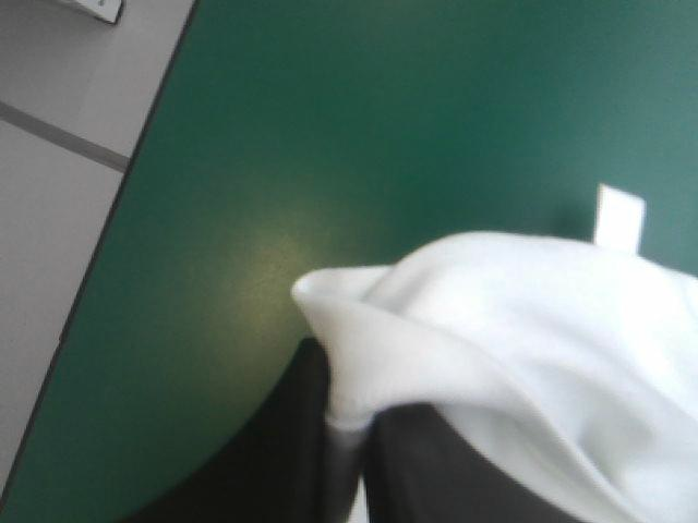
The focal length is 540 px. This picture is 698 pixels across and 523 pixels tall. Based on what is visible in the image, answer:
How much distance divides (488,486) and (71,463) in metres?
0.21

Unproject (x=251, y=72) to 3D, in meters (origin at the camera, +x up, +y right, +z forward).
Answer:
(0.062, -0.035, 0.205)

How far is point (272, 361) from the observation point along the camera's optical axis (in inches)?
7.89

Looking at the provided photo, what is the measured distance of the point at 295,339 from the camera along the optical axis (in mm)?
198

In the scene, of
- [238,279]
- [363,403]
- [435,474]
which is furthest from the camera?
[238,279]

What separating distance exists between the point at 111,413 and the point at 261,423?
0.530 ft

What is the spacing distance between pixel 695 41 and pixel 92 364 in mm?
246

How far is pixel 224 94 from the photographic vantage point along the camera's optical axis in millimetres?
207

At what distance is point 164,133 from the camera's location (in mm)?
213

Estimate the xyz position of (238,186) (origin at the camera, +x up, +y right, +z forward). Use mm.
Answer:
(18, -40, 205)

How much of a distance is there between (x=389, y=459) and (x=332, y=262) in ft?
0.41

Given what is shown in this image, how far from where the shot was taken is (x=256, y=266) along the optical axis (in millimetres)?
202

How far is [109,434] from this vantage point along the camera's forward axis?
8.50 inches

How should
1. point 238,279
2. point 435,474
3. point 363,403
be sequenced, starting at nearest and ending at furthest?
point 435,474
point 363,403
point 238,279

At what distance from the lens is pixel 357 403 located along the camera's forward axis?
3.70 inches

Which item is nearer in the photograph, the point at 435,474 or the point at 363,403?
the point at 435,474

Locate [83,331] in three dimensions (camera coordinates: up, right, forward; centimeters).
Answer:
(-3.9, -10.5, 22.0)

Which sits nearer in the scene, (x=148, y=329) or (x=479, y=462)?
(x=479, y=462)

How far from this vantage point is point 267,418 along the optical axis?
3.28 inches

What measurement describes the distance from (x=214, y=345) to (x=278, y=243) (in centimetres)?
4.7

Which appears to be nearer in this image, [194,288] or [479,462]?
[479,462]

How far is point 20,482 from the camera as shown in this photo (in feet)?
0.74

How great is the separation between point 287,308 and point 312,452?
12.5 cm
